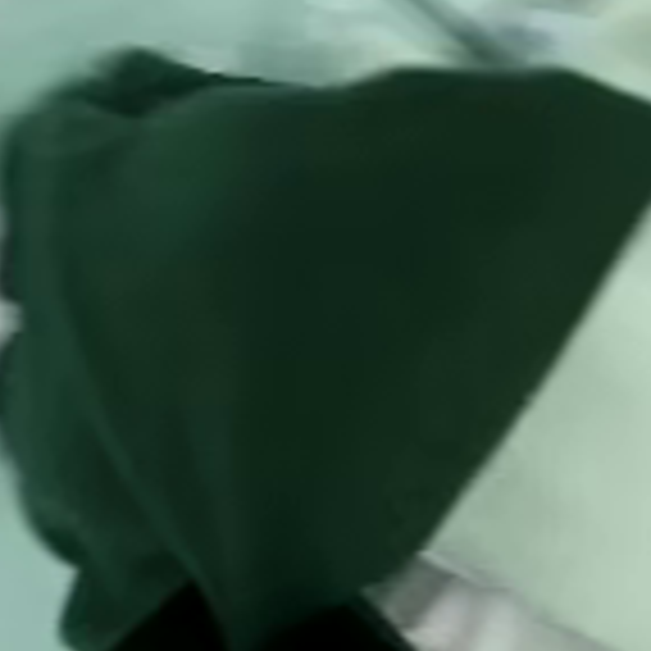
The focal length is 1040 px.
the spot at pixel (339, 52) distance from viewpoint = 425 mm.
the spot at pixel (484, 621) distance from viewpoint = 429 mm.
the spot at pixel (498, 644) distance from viewpoint = 430 mm.
the spot at pixel (452, 648) distance from viewpoint = 430 mm.
the spot at pixel (138, 29) distance from viewpoint = 433 mm.
